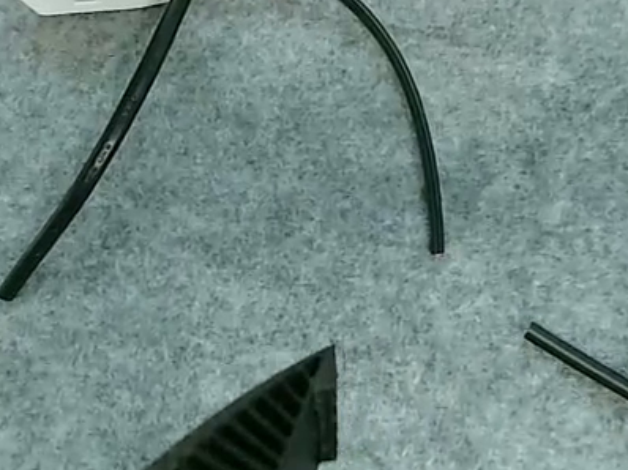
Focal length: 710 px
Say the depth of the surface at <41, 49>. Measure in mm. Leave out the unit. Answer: 235
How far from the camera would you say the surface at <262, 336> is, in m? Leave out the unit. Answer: 0.205
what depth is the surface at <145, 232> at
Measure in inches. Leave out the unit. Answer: 8.6
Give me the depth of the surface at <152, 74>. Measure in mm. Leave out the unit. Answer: 199
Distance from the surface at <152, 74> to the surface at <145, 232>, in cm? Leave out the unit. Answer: 4.7
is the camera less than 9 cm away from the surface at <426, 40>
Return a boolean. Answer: false
